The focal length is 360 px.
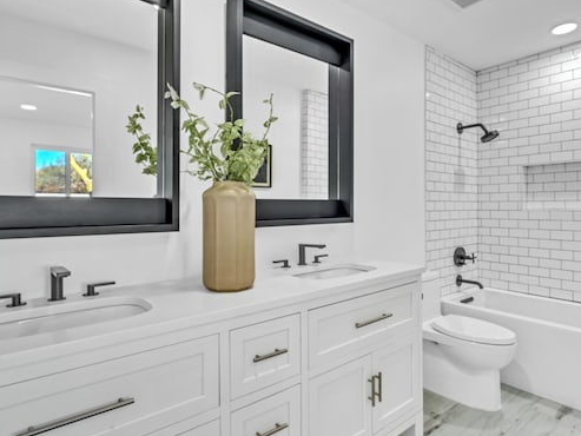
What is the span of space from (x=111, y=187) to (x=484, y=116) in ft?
10.2

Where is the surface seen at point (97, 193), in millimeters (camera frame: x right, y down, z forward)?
(-720, -90, 1405)

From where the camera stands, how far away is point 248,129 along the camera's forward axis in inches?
70.2

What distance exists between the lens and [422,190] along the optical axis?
268 cm

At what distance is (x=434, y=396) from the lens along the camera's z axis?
2.38 meters

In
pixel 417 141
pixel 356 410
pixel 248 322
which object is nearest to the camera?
pixel 248 322

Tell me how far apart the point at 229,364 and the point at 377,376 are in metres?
0.79

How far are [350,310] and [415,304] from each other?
0.50 metres

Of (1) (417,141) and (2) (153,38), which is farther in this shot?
(1) (417,141)

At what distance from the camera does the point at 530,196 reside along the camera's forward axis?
2943 millimetres

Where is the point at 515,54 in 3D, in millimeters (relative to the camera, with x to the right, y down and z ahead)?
(1835, -1329, 2864)

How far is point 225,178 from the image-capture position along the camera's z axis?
1433 millimetres

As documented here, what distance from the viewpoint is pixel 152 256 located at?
58.6 inches

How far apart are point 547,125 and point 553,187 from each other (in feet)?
1.65

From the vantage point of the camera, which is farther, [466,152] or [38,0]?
[466,152]

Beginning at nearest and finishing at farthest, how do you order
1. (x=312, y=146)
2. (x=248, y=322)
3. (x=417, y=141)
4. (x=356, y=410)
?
(x=248, y=322) < (x=356, y=410) < (x=312, y=146) < (x=417, y=141)

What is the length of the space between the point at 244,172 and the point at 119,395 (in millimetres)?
825

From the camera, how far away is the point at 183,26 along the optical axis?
5.16ft

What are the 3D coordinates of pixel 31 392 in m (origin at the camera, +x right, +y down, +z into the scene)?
(-0.55, 0.38, 0.81)

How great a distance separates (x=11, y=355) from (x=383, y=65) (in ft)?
7.89

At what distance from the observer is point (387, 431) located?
5.37 feet

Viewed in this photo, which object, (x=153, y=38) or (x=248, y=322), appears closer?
(x=248, y=322)

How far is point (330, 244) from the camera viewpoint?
6.89 ft
